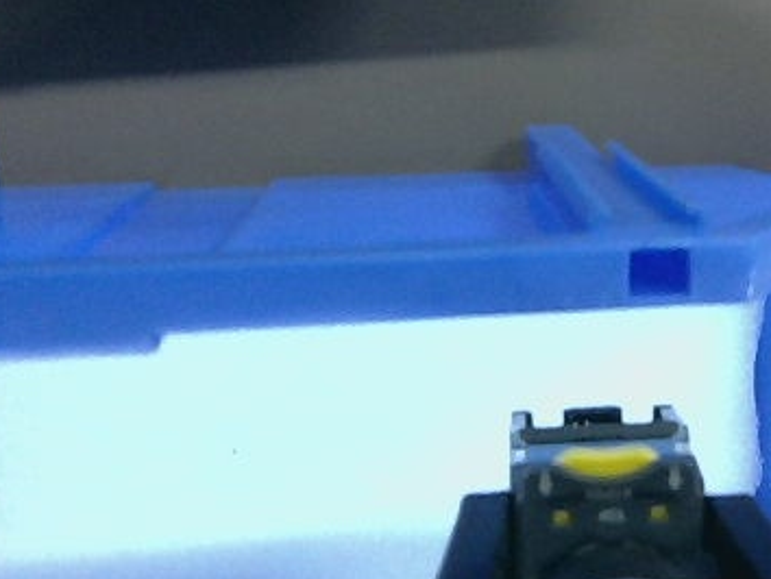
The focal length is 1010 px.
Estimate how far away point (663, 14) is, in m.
0.296
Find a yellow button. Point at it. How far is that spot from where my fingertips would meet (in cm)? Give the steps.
Where the fingertips would meet: at (608, 554), depth ≈ 16.0 cm
Yellow button: at (589, 460), depth ≈ 15.6 cm
Forward = object depth − fingertip depth = 15.6 − 16.0 = -0.4 cm
Right of the fingertips ≈ -0.3 cm
Down from the fingertips ≈ -1.6 cm
Total distance = √(forward² + right² + down²) = √((-0.4)² + (-0.3)² + (-1.6)²) = 1.7 cm
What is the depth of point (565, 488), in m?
0.152
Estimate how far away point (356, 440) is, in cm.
28.3
